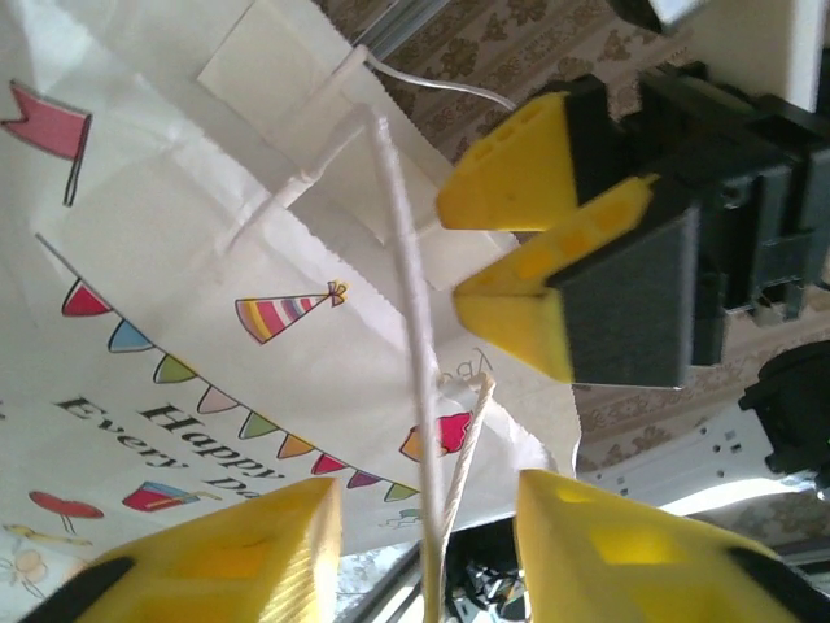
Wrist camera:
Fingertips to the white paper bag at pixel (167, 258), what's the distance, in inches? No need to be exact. 3
